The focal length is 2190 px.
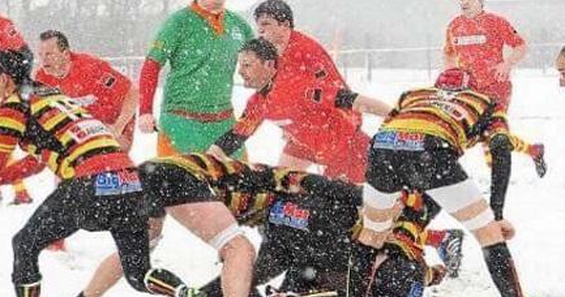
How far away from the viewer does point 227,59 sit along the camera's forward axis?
15.6 metres

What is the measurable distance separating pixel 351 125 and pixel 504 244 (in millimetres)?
3438

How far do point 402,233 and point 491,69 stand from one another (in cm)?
809

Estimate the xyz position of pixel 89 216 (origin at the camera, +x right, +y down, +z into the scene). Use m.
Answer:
(-1.01, 0.36, 11.45)

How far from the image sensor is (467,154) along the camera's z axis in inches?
1177

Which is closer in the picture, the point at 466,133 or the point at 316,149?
the point at 466,133

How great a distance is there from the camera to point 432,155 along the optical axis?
1127cm

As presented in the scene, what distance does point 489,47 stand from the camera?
20.9 metres

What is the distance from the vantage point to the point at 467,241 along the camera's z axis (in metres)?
17.1

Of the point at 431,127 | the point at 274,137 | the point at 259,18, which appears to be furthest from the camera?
the point at 274,137

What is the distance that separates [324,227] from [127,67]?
1964 inches

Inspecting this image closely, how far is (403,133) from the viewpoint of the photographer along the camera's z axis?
11461mm

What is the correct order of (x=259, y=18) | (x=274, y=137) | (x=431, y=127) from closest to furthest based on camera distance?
(x=431, y=127)
(x=259, y=18)
(x=274, y=137)

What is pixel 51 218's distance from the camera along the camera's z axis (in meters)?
11.5

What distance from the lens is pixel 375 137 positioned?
1178 centimetres

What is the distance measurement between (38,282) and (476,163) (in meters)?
16.8

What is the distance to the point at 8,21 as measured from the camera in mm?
20988

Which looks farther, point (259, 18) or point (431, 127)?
point (259, 18)

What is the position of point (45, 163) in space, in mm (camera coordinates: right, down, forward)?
(-1326, 84, 12229)

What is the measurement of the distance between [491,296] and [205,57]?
119 inches

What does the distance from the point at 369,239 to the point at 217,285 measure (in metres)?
1.34

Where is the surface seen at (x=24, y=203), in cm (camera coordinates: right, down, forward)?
(-248, 53, 2105)

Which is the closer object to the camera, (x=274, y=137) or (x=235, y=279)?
(x=235, y=279)
